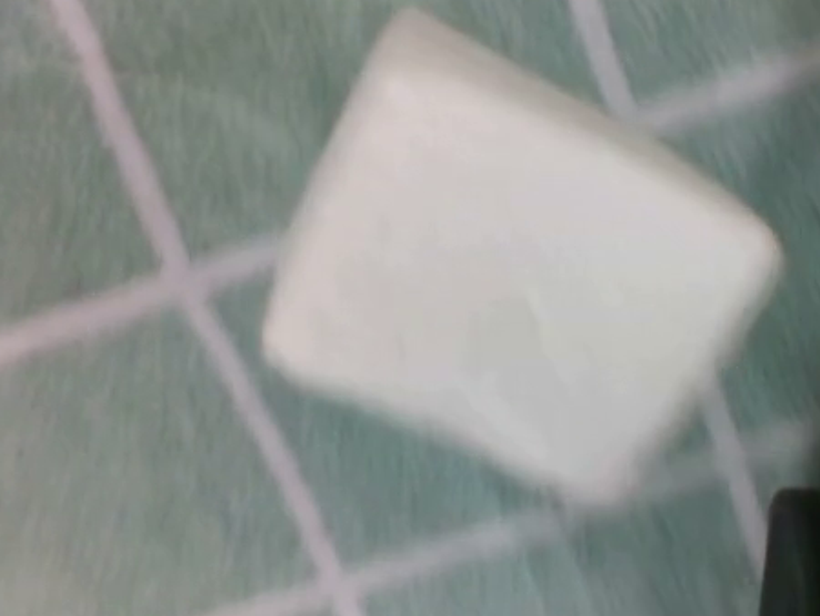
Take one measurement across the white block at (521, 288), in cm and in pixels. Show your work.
Physical size ≈ 3.7 cm
Opposite edges: (314, 173), (697, 385)
Apparent size = sqrt((697 - 314)^2 + (385 - 173)^2) = 438 px
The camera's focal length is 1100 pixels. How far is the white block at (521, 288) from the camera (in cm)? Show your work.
Distance from the camera = focal length * physical size / apparent size = 1100 * 3.7 / 438 = 9.3 cm
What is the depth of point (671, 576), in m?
0.14
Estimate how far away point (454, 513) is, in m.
0.14
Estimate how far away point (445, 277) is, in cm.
9.2
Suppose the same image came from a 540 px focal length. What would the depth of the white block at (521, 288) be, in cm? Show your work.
Distance from the camera = focal length * physical size / apparent size = 540 * 3.7 / 438 = 4.6 cm
